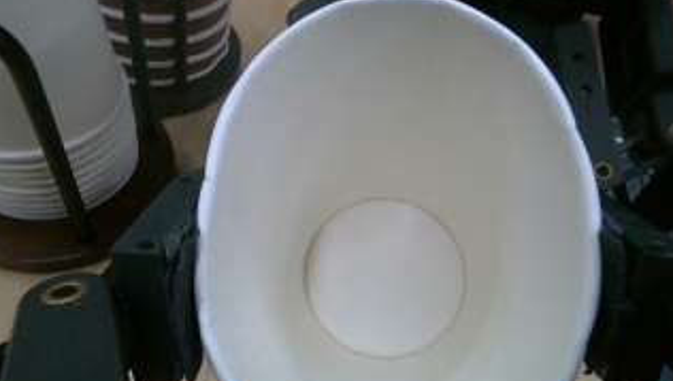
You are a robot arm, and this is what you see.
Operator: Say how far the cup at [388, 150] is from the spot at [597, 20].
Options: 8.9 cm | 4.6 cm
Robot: 8.9 cm
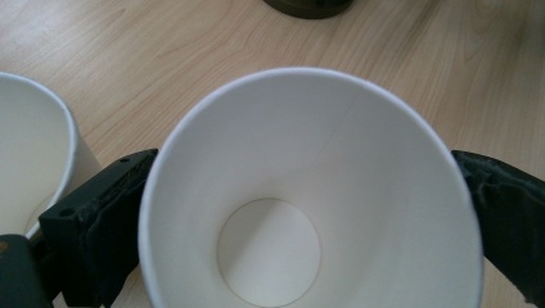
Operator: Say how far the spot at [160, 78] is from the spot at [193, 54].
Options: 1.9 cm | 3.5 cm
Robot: 3.5 cm
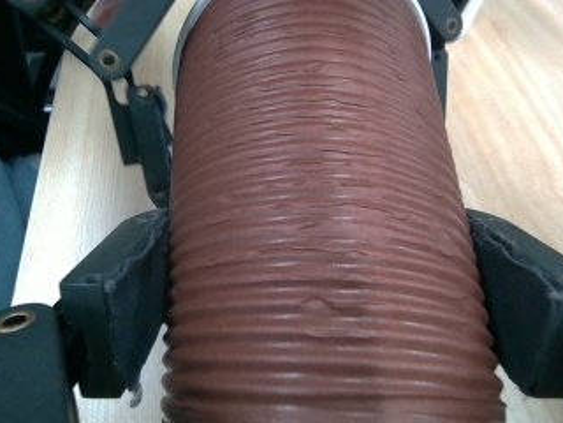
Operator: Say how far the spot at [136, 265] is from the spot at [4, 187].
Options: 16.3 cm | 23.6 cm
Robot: 23.6 cm
